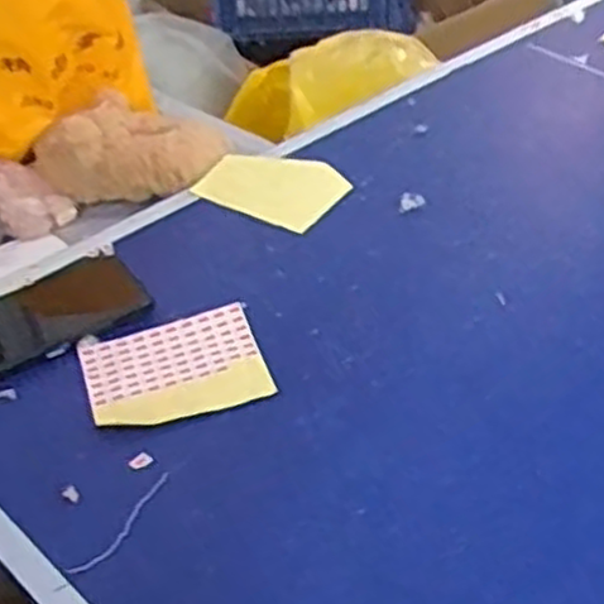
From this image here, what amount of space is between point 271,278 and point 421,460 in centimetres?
21.1

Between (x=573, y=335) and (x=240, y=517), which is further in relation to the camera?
(x=573, y=335)

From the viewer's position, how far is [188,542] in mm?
515

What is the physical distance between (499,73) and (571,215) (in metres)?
0.251

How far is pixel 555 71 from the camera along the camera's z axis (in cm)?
96.2

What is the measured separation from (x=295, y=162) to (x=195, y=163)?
86 millimetres

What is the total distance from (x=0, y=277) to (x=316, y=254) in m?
0.244

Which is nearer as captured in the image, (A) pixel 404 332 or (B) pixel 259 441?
(B) pixel 259 441

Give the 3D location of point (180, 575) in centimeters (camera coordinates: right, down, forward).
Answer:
(-6.9, 15.6, 49.8)

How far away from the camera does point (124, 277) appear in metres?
0.692

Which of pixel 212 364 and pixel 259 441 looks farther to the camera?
pixel 212 364

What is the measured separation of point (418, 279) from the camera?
67.7cm

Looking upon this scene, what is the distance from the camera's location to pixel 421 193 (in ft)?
2.558

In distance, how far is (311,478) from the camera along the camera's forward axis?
1.785 feet

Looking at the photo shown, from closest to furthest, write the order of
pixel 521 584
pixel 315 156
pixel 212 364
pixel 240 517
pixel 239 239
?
pixel 521 584 < pixel 240 517 < pixel 212 364 < pixel 239 239 < pixel 315 156

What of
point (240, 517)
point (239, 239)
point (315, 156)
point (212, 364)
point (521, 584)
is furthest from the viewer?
point (315, 156)

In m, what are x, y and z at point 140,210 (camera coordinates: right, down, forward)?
(-0.132, -0.074, 0.776)

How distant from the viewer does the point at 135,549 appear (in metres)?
0.512

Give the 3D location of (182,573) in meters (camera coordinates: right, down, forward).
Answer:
(-0.068, 0.154, 0.499)

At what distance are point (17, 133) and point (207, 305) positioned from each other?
25.1cm

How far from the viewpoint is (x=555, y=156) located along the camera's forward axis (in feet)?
2.712

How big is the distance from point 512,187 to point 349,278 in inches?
7.89

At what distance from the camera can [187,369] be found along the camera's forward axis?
621mm
